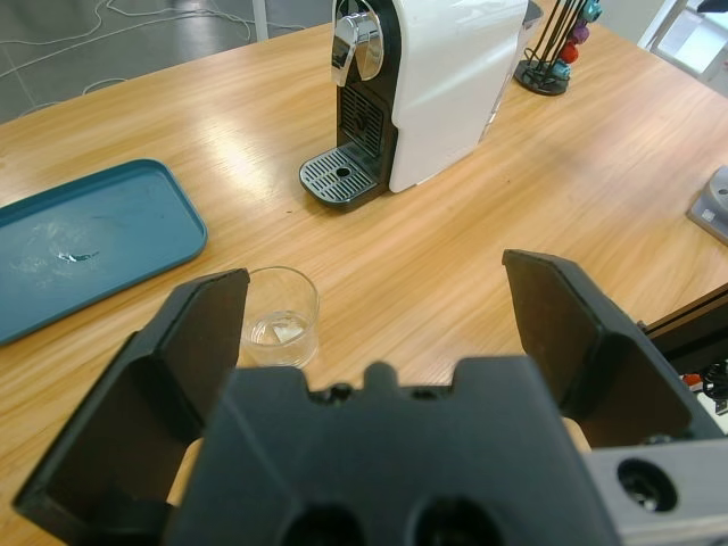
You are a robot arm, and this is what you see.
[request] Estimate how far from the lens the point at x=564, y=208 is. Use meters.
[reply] Close to 0.478 m.
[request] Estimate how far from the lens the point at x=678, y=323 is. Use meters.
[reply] Close to 0.286 m.
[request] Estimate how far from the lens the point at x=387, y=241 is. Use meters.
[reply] Close to 0.414 m.
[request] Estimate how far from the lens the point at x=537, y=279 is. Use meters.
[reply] Close to 0.099 m.
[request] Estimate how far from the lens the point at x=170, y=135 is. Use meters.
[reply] Close to 0.460 m.
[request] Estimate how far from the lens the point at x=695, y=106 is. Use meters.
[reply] Close to 0.677 m.
